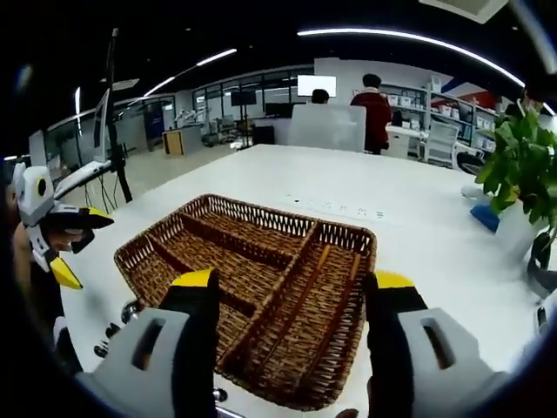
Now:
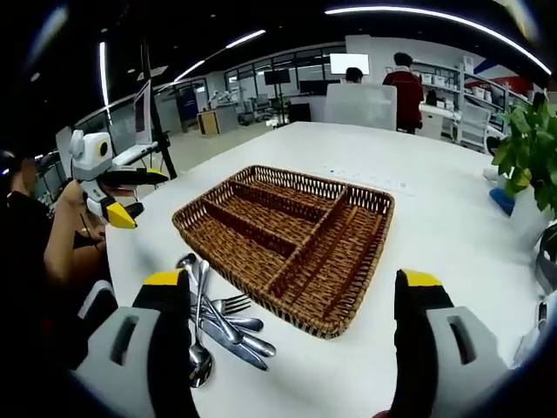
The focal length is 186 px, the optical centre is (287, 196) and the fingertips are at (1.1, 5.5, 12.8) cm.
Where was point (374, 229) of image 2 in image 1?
[352, 272]
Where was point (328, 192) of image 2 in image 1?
[293, 229]
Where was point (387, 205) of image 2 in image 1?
[366, 243]
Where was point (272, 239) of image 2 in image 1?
[225, 295]
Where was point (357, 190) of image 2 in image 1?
[329, 226]
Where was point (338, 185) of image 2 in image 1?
[305, 221]
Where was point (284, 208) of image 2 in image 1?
[240, 249]
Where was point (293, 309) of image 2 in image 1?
[261, 382]
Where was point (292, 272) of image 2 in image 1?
[254, 335]
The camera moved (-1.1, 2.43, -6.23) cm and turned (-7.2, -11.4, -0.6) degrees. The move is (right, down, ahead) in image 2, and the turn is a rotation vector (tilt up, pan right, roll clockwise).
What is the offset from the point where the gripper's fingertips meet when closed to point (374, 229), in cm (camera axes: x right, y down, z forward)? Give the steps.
Same point in image 1: (352, 272)
Lens distortion: too large to triangulate
Depth by eye ≈ 28.3 cm
Right of the camera ≈ 14.6 cm
Down from the camera ≈ 5.6 cm
From the fingertips = (right, down, depth) - fingertips = (14.6, 5.6, 28.3) - (1.1, 5.5, 12.8) = (13.5, 0.1, 15.5) cm
Would the fingertips close on that exact spot? no
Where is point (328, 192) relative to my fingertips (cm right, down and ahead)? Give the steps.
Same point in image 1: (293, 229)
Lens distortion: small
Without the rotation = (293, 229) rotated by (7.2, 11.4, 0.6) degrees = (330, 206)
Disparity in y = 206 - 192 = 14 px
Pixels from centre = 206 - 196 = 10 px
Depth = (focal length · move down - pixels from centre · move ahead) / disparity = (186 · 2.43 - 10 · (-6.23)) / 14 = (451.98 - (-62.3)) / 14 = 514.28 / 14 = 36.7 cm
Right of the camera = (x - centre x) · depth / focal length = (328 - 287) · 36.7 / 186 = 8.1 cm
Down from the camera = (y - centre y) · depth / focal length = (192 - 196) · 36.7 / 186 = -0.8 cm
From the fingertips = (right, down, depth) - fingertips = (8.1, -0.8, 36.7) - (1.1, 5.5, 12.8) = (7.0, -6.3, 23.9) cm
Would the fingertips close on that exact spot? no
